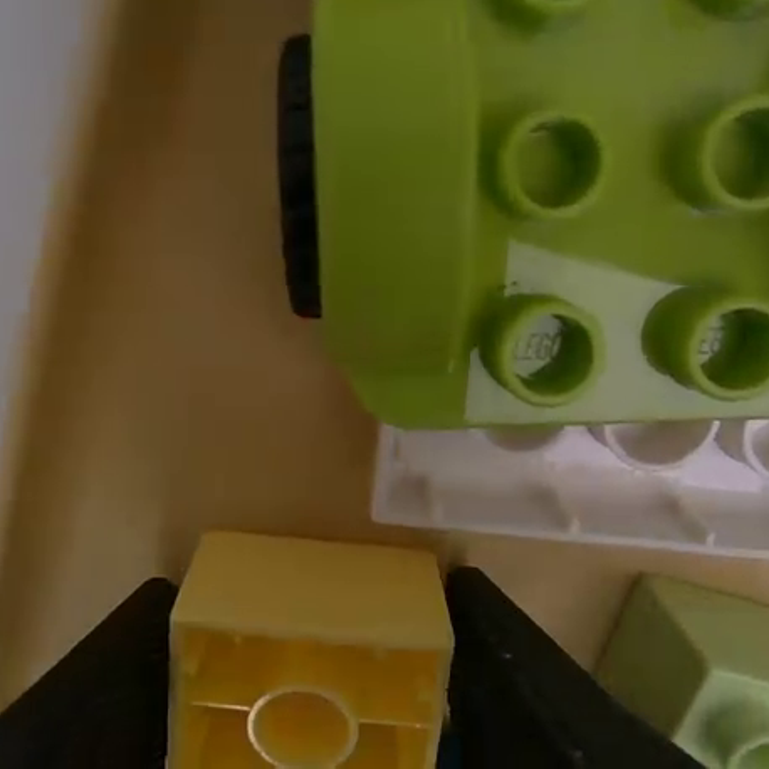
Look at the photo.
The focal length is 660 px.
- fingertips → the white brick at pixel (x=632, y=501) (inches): 2
